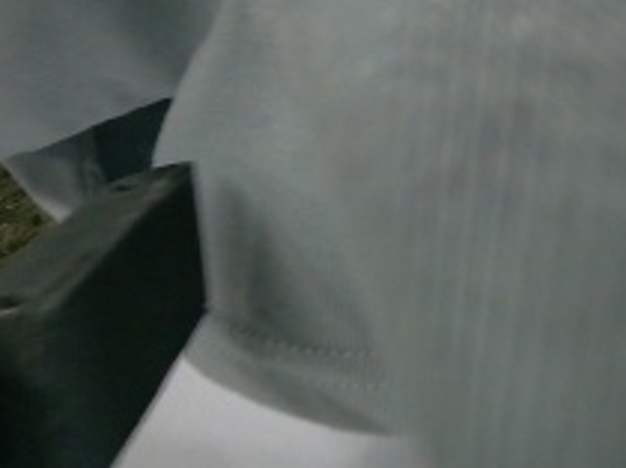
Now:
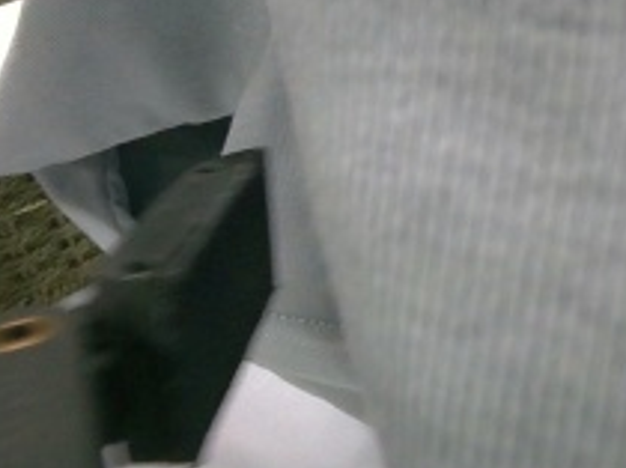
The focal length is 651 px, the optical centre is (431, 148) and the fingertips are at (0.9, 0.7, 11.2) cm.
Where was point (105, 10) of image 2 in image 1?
out of view
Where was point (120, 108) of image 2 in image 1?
[88, 85]
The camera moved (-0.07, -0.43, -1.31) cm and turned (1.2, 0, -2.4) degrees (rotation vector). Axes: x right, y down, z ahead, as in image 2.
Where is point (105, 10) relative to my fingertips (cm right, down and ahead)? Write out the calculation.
Match in image 1: out of view, so can't triangulate
Depth ~ 12.9 cm
Right of the camera = (x - centre x) * depth / focal length = (105 - 431) * 12.9 / 651 = -6.5 cm
Down from the camera = (y - centre y) * depth / focal length = (10 - 148) * 12.9 / 651 = -2.7 cm
Offset = (right, down, depth) - fingertips = (-6.5, -2.7, 12.9) - (0.9, 0.7, 11.2) = (-7.4, -3.4, 1.7) cm
Between the fingers? no
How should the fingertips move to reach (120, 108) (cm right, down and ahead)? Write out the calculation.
Match in image 1: (88, 85)
Lens distortion: small
With the camera's turn undone = (88, 85) rotated by (-1.2, 0, 2.4) degrees = (91, 84)
Shift in x = 91 - 120 = -29 px
Pixels from centre = 91 - 431 = -340 px
Depth = (focal length * move right - pixels from centre * move ahead) / shift = (651 * (-0.07) - (-340) * (-1.31)) / (-29) = (-45.57 - 445.4) / (-29) = -490.97 / (-29) = 16.9 cm
Right of the camera = (x - centre x) * depth / focal length = (120 - 431) * 16.9 / 651 = -8.1 cm
Down from the camera = (y - centre y) * depth / focal length = (108 - 148) * 16.9 / 651 = -1.0 cm
Offset = (right, down, depth) - fingertips = (-8.1, -1.0, 16.9) - (0.9, 0.7, 11.2) = (-9.0, -1.7, 5.7) cm
Between the fingers? no
